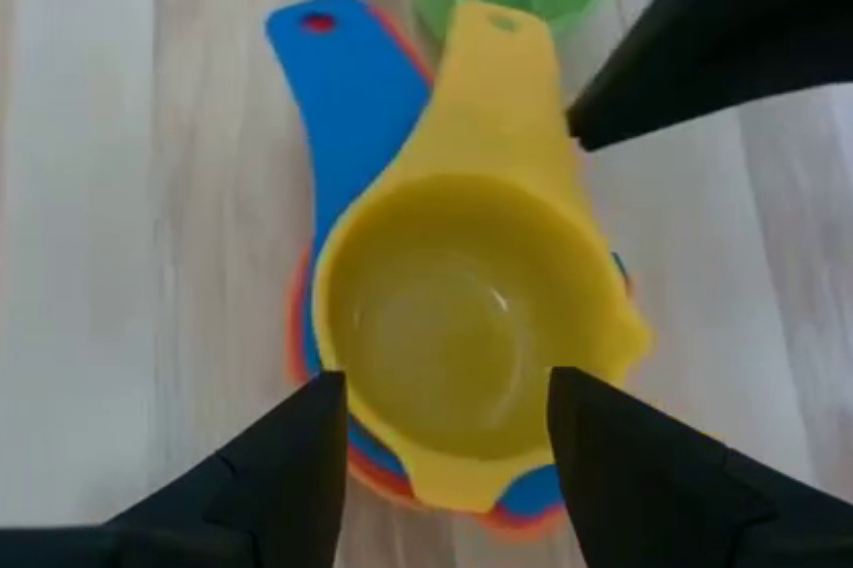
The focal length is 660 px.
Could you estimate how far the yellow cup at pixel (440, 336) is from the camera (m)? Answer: 0.173
